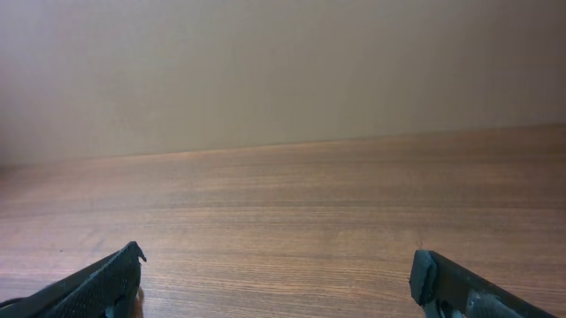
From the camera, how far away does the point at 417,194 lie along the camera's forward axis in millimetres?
407

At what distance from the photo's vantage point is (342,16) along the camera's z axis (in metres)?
0.508

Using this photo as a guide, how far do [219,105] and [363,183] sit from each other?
35.5 centimetres

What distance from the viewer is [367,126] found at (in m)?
0.595

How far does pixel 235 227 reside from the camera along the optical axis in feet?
1.342

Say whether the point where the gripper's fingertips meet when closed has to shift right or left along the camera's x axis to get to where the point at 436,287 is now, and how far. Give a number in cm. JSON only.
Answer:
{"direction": "right", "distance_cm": 4.6}

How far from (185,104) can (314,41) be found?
12.38 inches

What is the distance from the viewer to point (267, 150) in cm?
62.8

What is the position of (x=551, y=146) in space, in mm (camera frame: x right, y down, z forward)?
(440, -20, 460)

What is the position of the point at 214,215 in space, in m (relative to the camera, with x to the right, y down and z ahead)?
(-0.102, 0.088, 0.444)

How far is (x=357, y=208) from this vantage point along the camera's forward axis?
15.88 inches

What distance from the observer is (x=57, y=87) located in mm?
685

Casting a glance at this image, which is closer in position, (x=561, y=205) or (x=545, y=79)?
(x=561, y=205)

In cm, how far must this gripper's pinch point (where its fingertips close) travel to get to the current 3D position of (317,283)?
23.3

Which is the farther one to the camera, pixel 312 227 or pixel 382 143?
pixel 382 143

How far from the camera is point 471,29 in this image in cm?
48.1

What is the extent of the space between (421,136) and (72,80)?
787 millimetres

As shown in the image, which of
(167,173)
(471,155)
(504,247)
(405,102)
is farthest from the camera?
(167,173)

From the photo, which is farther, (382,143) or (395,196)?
(382,143)

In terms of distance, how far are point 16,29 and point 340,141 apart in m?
0.756

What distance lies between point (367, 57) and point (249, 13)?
235 mm

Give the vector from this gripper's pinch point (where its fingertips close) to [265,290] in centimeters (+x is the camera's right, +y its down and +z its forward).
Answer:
(-1.5, 10.6, 21.0)

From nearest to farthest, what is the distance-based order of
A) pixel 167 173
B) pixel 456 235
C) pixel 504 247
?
pixel 504 247 < pixel 456 235 < pixel 167 173

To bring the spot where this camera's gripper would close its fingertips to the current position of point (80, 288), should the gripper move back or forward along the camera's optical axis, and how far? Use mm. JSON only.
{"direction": "back", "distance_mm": 28}

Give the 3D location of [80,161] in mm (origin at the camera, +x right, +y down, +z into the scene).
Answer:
(-542, 8, 770)

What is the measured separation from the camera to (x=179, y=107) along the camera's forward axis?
653mm

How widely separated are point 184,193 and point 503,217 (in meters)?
0.477
